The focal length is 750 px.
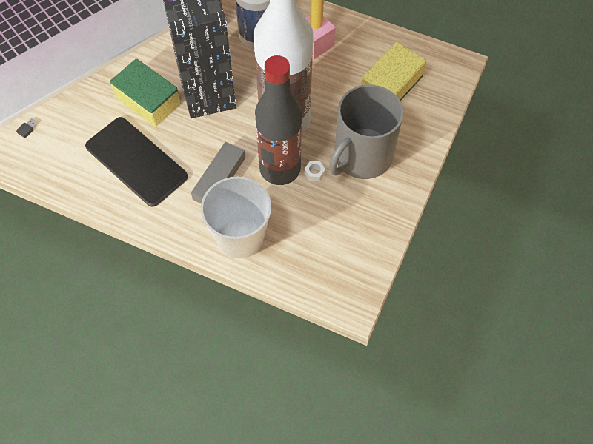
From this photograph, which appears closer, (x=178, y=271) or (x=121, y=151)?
(x=121, y=151)

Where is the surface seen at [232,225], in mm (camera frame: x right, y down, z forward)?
(-89, 5, 1032)

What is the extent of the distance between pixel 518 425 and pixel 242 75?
93.9 cm

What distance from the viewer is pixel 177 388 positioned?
1586mm

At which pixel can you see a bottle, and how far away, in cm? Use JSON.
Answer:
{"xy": [279, 125], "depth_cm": 93.6}

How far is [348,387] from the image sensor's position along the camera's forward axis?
5.212ft

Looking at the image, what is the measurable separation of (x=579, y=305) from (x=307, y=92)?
966 mm

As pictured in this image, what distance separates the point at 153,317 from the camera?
1658mm

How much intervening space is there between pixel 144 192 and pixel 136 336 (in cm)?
67.1

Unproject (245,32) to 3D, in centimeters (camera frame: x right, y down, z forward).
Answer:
(-7.8, -29.2, 115.0)

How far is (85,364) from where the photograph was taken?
1.609 metres

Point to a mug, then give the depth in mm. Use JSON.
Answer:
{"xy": [366, 120], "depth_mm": 1084}

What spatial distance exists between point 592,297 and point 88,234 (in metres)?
1.165

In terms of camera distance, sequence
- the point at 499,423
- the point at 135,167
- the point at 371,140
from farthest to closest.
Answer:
the point at 499,423 > the point at 135,167 > the point at 371,140

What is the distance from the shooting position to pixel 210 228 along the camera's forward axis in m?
0.933

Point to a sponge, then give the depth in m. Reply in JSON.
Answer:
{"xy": [145, 92], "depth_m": 1.088}

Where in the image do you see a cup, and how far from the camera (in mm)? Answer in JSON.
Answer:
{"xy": [236, 215], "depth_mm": 1031}

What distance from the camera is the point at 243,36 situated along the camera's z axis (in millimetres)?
1163

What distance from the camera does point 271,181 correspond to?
3.481 ft

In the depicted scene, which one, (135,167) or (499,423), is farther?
(499,423)

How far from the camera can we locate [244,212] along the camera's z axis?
102.4 centimetres
